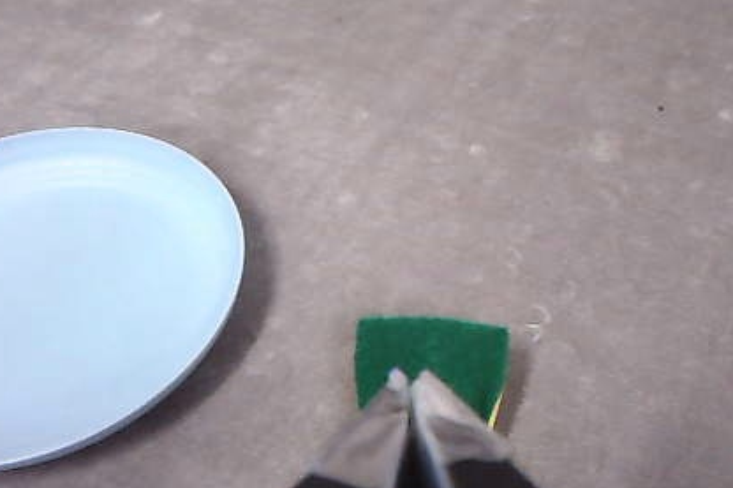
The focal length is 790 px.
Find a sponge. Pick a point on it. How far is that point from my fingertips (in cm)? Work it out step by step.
Where the fingertips would meet: pixel (411, 401), depth ≈ 13.4 cm
Sponge: pixel (462, 351), depth ≈ 34.3 cm
Ahead = object depth - fingertip depth = 34.3 - 13.4 = 20.9 cm
Right of the fingertips ≈ 2.2 cm
Down from the fingertips ≈ 1.9 cm
Total distance = √(ahead² + right² + down²) = √(20.9² + 2.2² + 1.9²) = 21.1 cm
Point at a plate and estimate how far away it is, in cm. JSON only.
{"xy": [39, 284], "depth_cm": 40.1}
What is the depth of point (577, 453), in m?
0.350
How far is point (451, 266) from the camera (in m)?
0.418
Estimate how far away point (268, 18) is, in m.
0.561
